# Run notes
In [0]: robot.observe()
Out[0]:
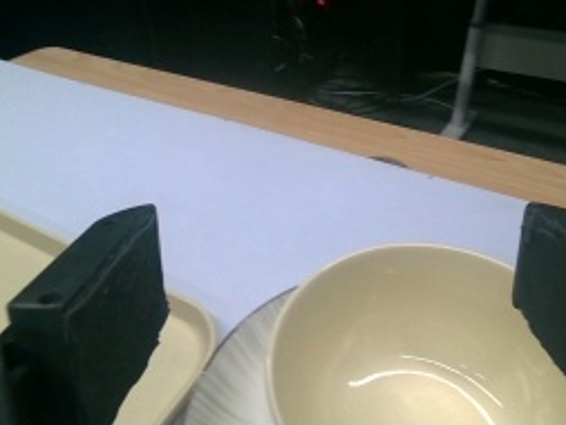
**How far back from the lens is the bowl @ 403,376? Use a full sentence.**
From the look of it, the bowl @ 403,376 is 22.0 cm from the camera.

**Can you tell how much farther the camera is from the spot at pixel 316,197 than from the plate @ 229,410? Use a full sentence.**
The depth gap between the plate @ 229,410 and the farther spot at pixel 316,197 is 15.8 cm.

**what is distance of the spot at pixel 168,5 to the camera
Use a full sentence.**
The distance between the lens and the spot at pixel 168,5 is 156.2 cm.

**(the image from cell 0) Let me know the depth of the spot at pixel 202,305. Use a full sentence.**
The spot at pixel 202,305 appears at a camera distance of 26.9 cm.

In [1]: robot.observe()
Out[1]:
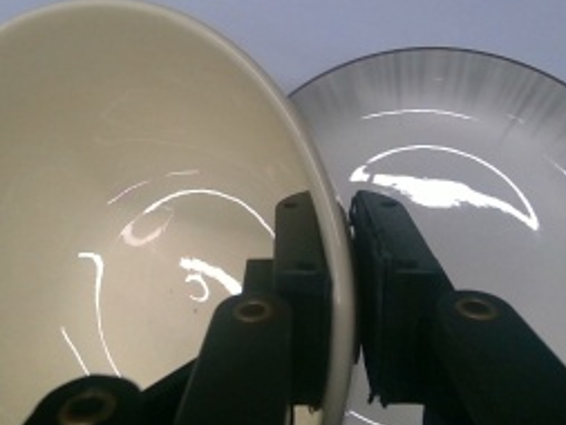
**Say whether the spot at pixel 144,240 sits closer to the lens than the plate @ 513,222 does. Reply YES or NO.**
YES.

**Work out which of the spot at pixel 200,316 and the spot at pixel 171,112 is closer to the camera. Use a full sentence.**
In the comparison between the spot at pixel 200,316 and the spot at pixel 171,112, the closer to the camera is the spot at pixel 171,112.

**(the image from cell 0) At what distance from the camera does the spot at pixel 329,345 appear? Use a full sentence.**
The spot at pixel 329,345 is at a depth of 20.5 cm.

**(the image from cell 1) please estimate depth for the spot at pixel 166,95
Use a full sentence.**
The spot at pixel 166,95 has a depth from the camera of 11.3 cm.

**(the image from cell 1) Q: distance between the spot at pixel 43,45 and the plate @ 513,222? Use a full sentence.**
The spot at pixel 43,45 and the plate @ 513,222 sit about 19.3 cm from each other.

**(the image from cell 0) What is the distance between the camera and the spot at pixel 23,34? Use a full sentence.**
The depth of the spot at pixel 23,34 is 121.0 cm.

